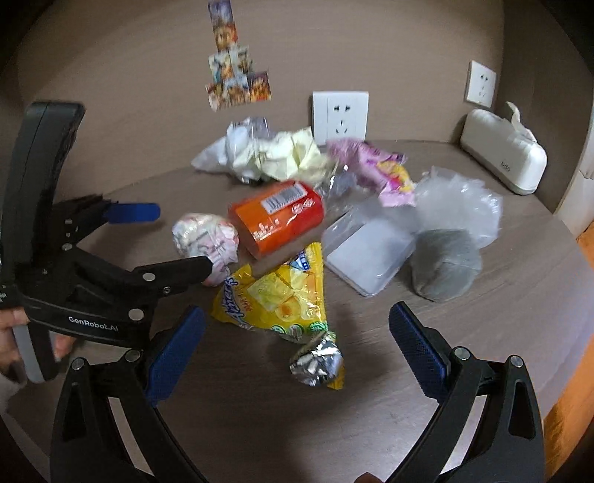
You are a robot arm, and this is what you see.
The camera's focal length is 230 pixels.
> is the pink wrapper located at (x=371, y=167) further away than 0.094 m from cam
yes
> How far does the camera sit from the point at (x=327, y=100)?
0.268 m
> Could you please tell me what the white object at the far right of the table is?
It is a white tissue box with a tissue sticking out of the top.
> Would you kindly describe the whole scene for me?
A curved table against a brownish wall holds a pile of crumpled wrappers, clear plastic, a red packet and a grey lump, with a white tissue box off to the right. Two white sockets and a few small pictures are on the wall behind. Black gripper parts with blue pads reach in at the front and left, and a hand is partly visible at the left edge.
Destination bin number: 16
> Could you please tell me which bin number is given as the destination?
The destination is bin number 16.
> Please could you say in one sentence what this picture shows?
The picture shows black grippers with blue pads near a pile of crumpled wrappers and plastic packaging on a table.
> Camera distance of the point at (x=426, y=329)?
0.080 m
